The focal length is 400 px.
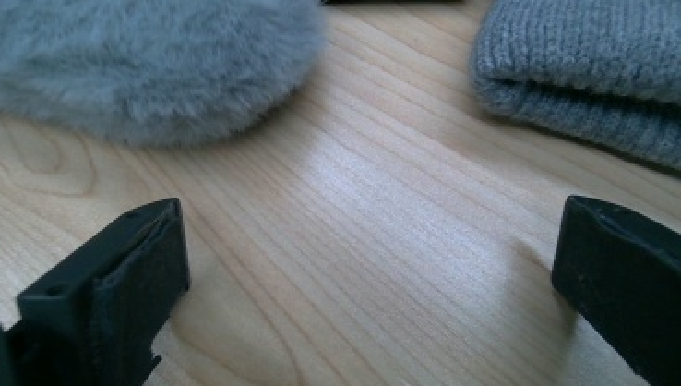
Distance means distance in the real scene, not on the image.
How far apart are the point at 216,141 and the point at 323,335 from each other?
0.202 feet

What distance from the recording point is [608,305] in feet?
0.230

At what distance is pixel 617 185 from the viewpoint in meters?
0.111

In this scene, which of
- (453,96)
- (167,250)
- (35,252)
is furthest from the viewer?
(453,96)

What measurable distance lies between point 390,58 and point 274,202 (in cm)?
6.3

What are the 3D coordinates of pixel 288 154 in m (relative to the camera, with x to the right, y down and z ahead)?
(-0.015, -0.011, 0.114)

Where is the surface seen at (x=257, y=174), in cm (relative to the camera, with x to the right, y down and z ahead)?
(-2.3, -0.5, 11.0)

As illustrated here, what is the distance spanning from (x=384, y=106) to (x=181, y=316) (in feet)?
0.263

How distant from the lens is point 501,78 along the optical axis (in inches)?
4.14

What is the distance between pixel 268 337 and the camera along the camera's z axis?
0.091m

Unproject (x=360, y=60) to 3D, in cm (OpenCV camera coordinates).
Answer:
(0.7, -4.4, 13.1)

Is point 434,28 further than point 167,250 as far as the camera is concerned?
Yes

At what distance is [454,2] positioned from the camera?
5.66 inches

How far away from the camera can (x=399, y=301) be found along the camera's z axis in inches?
3.77

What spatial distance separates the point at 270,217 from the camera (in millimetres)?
105

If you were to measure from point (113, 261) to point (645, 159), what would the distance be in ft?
0.442

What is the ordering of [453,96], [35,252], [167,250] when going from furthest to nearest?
[453,96] > [35,252] > [167,250]

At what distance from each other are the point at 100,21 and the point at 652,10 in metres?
0.131

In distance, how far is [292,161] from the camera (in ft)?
0.370

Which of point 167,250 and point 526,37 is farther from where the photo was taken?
point 526,37

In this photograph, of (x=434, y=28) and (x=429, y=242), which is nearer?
(x=429, y=242)

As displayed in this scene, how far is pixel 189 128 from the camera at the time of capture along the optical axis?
102mm

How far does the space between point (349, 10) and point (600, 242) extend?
111mm
